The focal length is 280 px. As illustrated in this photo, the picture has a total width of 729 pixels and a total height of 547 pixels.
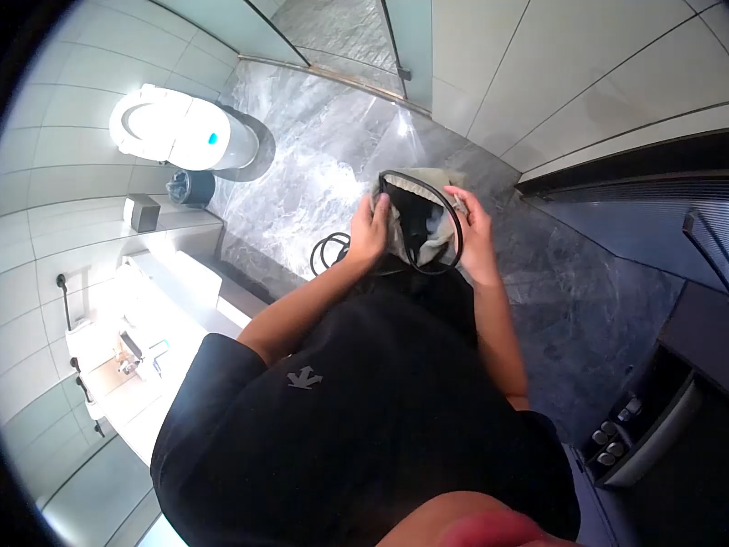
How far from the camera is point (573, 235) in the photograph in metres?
1.193

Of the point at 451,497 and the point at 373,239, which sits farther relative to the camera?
the point at 373,239

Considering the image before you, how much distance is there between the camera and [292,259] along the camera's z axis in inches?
63.38

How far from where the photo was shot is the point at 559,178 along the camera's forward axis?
119.5cm

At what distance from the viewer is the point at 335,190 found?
1.469 m

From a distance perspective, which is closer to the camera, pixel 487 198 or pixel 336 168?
pixel 487 198

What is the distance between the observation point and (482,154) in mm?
1257

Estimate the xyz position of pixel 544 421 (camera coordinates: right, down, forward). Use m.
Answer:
(0.305, 0.260, 0.359)

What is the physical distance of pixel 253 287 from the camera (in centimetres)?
167.8

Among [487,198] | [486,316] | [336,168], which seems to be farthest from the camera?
[336,168]

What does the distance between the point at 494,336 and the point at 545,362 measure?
59.67 inches

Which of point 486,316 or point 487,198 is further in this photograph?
point 487,198

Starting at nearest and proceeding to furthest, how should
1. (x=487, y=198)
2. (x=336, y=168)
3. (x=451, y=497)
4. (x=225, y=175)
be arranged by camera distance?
(x=451, y=497) < (x=487, y=198) < (x=336, y=168) < (x=225, y=175)

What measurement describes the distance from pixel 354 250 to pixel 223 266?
5.306ft

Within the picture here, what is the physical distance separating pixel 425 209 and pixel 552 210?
108.4cm

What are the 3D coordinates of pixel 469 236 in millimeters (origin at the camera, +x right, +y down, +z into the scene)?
(140, -51, 352)

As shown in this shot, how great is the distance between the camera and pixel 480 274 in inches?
13.83

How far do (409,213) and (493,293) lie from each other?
0.223m

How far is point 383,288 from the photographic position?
0.426 meters

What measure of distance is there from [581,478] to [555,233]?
172.1 cm

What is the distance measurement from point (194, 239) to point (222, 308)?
84.0 centimetres

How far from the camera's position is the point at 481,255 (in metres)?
0.351

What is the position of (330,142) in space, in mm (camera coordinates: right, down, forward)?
(-208, -726, 1434)
